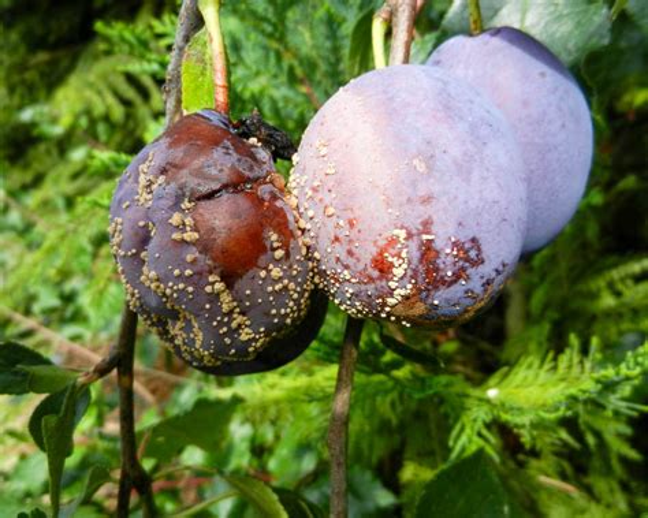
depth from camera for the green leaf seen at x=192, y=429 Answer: 253 mm
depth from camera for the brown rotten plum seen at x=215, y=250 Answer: 177 mm
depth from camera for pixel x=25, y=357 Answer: 220 mm
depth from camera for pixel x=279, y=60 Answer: 307 mm
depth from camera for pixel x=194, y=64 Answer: 191 mm
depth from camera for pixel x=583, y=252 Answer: 332 mm
